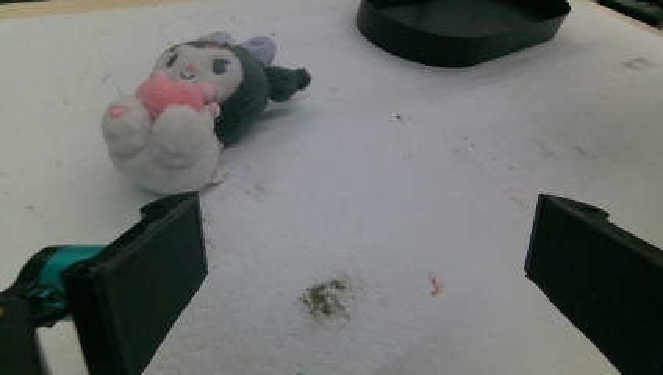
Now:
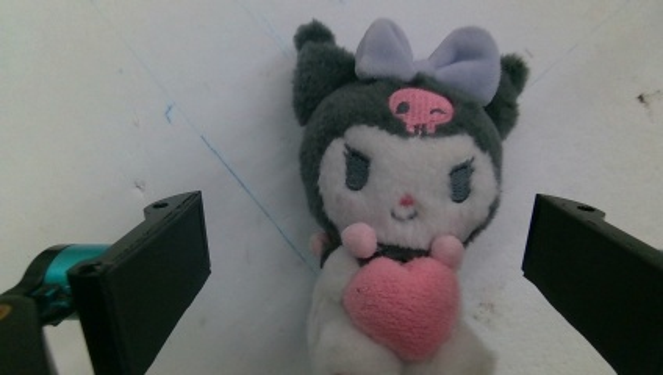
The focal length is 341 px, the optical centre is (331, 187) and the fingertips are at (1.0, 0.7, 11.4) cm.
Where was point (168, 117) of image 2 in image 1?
[104, 80]
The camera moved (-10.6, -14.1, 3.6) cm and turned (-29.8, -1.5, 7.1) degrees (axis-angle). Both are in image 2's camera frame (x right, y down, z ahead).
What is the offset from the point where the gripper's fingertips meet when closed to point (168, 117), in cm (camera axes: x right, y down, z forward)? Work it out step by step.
Same point in image 1: (104, 80)
Lens distortion: small
Corrected for the turn = (104, 80) rotated by (29.8, 1.5, -7.1) degrees = (10, -128)
Disparity in y = -128 - 117 = -245 px
Pixels from centre = -128 - 187 = -315 px
Depth = (focal length * move down - pixels from centre * move ahead) / disparity = (341 * (-14.1) - (-315) * 3.6) / (-245) = (-4808.1 - (-1134)) / (-245) = -3674.1 / (-245) = 15.0 cm
Right of the camera = (x - centre x) * depth / focal length = (168 - 331) * 15.0 / 341 = -7.2 cm
Down from the camera = (y - centre y) * depth / focal length = (117 - 187) * 15.0 / 341 = -3.1 cm
From the fingertips = (right, down, depth) - fingertips = (-7.2, -3.1, 15.0) - (1.0, 0.7, 11.4) = (-8.2, -3.8, 3.6) cm
Would closing now pinch that exact spot? no
